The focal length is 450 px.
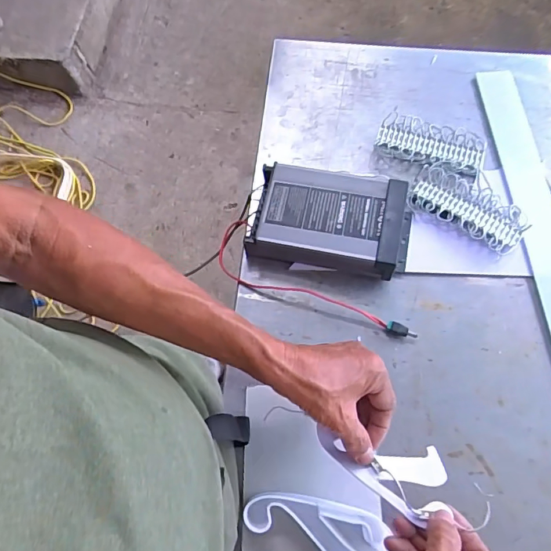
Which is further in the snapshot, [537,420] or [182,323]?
[537,420]

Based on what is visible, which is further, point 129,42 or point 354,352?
point 129,42

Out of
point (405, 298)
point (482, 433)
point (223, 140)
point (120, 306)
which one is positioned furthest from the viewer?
point (223, 140)

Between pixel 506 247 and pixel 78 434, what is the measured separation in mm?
498

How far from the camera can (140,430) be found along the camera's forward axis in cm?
28.6

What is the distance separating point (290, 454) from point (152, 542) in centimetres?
22.8

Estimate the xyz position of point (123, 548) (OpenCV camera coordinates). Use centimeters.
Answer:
(-8.3, 14.8, 24.2)

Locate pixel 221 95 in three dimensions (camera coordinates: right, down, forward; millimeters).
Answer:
(-193, -649, 1605)

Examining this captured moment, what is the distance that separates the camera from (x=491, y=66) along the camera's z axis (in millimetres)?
650

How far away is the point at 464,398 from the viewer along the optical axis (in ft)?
1.594

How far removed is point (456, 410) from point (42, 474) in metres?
0.407

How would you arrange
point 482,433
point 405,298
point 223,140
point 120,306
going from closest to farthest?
point 120,306 < point 482,433 < point 405,298 < point 223,140

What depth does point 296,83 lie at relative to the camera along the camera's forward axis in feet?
2.103

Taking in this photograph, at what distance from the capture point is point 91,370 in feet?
0.963

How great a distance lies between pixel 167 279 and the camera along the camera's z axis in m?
0.361

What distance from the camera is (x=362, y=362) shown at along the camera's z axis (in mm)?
385

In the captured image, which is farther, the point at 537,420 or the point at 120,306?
the point at 537,420

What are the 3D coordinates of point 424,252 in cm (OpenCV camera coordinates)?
(18.2, -2.9, 54.5)

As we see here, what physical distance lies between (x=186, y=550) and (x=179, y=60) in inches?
67.40

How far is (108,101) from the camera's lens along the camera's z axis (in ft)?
5.190

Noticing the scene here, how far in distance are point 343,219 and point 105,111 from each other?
1.359m

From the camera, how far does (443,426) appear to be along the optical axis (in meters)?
0.478

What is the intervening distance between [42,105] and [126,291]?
1.567m
